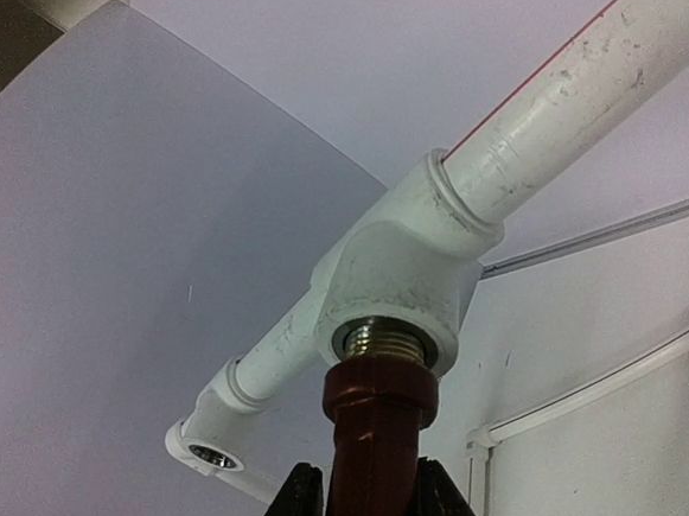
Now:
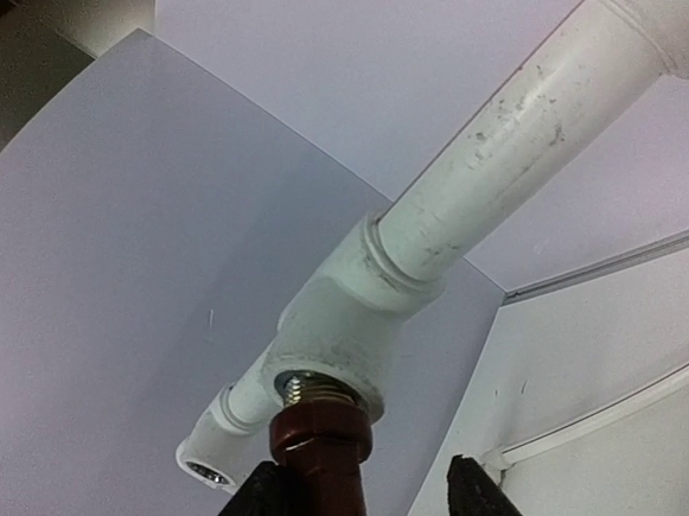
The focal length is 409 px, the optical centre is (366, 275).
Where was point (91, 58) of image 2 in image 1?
[60, 31]
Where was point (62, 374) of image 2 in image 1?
[36, 359]
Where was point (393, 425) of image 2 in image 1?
hidden
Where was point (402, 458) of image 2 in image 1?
hidden
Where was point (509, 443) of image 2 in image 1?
[497, 419]
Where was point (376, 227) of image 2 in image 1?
[442, 166]
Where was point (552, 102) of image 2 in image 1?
[635, 47]
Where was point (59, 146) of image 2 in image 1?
[30, 120]
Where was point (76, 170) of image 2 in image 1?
[47, 144]
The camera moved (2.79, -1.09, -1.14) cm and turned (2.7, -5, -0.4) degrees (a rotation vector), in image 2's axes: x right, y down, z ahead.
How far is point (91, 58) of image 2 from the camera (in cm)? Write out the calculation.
Match in image 1: (60, 31)
Lens distortion: too large to triangulate
Estimated depth ≈ 93.6 cm
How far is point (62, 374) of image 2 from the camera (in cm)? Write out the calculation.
Match in image 1: (36, 359)
Lens distortion: too large to triangulate
Estimated depth ≈ 49.3 cm
